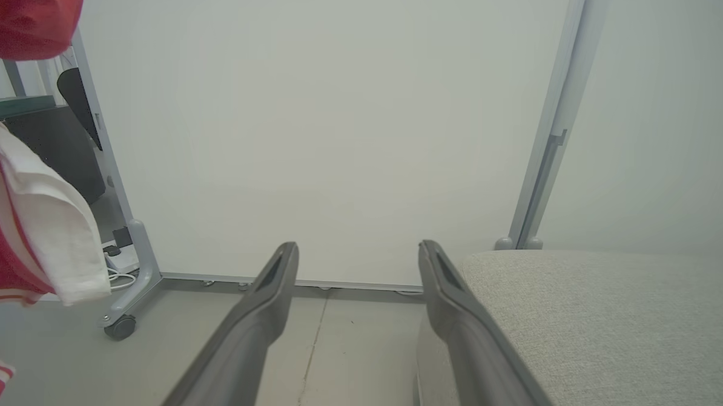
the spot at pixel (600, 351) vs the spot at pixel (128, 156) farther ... the spot at pixel (128, 156)
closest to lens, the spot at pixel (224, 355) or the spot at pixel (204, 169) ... the spot at pixel (224, 355)
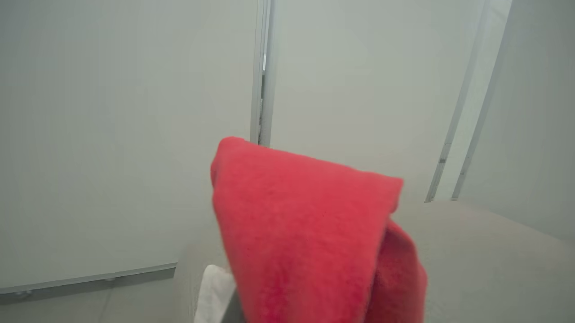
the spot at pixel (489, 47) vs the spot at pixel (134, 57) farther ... the spot at pixel (489, 47)
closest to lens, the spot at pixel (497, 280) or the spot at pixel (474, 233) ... the spot at pixel (497, 280)
